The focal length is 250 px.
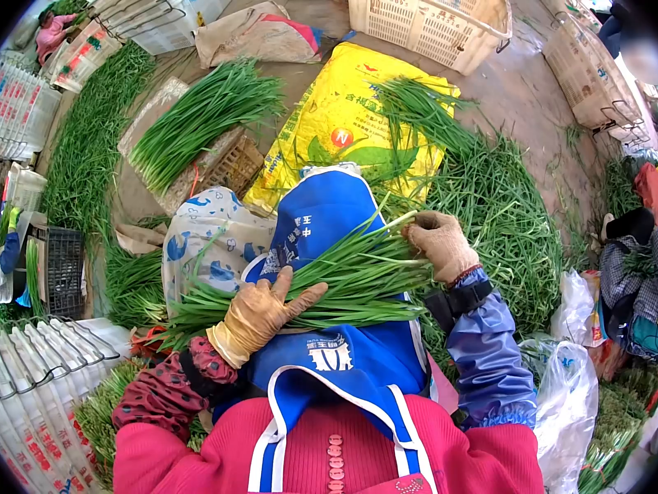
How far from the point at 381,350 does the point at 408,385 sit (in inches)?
2.41

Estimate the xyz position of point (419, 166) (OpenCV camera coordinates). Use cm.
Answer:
(30.5, -27.1, 78.1)

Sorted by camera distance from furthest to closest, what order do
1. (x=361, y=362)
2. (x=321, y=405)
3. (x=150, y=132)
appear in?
(x=150, y=132)
(x=361, y=362)
(x=321, y=405)

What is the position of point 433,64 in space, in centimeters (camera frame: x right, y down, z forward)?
(47.0, -82.7, 84.7)

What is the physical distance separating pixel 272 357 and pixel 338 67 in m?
1.024

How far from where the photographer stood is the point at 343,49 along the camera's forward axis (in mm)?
802

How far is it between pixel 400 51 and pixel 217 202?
1.017 meters

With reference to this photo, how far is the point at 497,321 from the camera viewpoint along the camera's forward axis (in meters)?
0.270

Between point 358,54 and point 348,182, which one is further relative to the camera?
point 358,54

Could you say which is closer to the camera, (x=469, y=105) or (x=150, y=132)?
(x=150, y=132)

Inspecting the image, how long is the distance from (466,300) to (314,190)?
28.7 cm

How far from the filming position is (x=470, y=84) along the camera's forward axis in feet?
2.818

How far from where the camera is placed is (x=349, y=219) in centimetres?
38.2

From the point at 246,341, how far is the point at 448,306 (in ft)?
0.928

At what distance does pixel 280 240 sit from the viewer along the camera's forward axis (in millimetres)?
518

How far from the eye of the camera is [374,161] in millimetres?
819

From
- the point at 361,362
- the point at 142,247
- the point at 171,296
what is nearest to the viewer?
the point at 361,362

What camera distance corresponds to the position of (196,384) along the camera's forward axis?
0.844 ft

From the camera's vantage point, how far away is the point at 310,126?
0.825m

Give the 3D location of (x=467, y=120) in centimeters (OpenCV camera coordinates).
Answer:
(55.5, -51.0, 81.2)

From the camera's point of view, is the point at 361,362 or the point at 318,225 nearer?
the point at 361,362

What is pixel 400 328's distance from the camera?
38.8 cm

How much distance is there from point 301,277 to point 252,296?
0.077 metres
